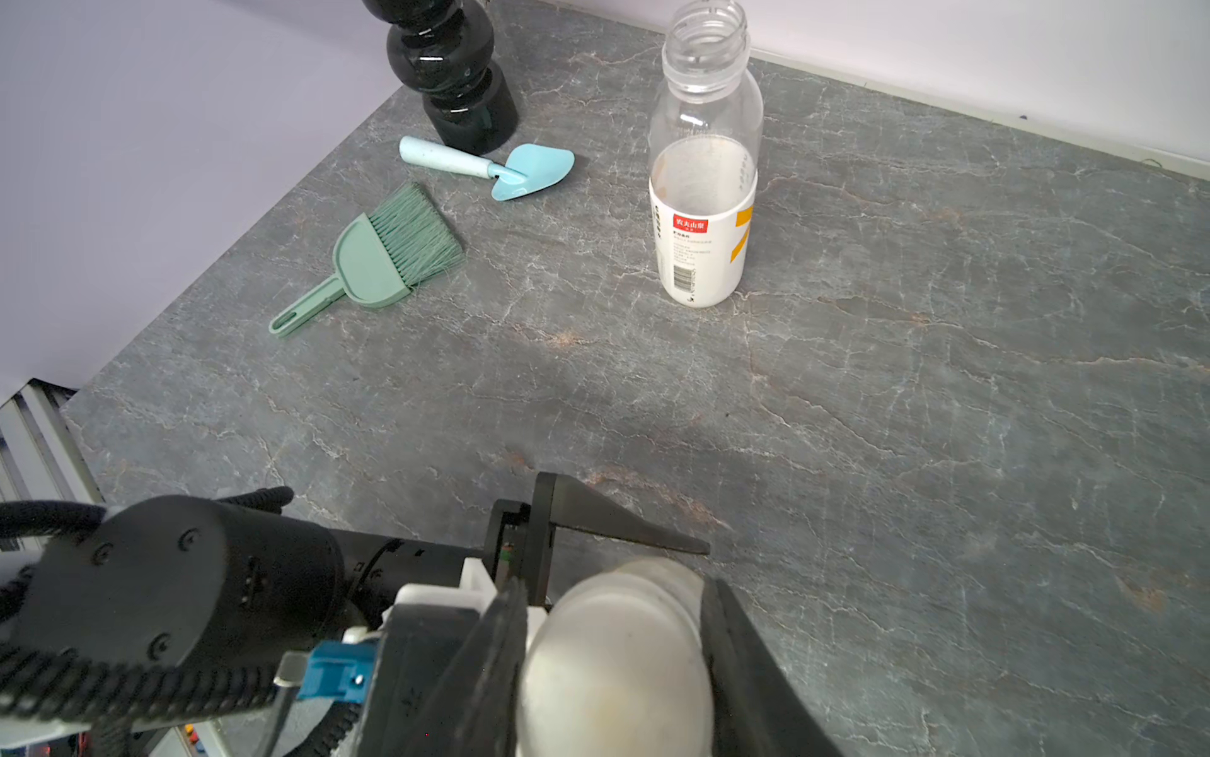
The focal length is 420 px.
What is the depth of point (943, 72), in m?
0.385
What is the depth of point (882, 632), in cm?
24.4
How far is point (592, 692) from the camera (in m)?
0.077
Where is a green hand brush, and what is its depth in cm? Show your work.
Pixel: (397, 245)
Endpoints: (270, 330), (441, 217)
Span in pixels = √((441 - 270)² + (330 - 217)²) = 205 px
Actual span ≈ 19.5 cm
Distance = focal length · actual span / span in pixels = 420 · 19.5 / 205 = 40.0 cm
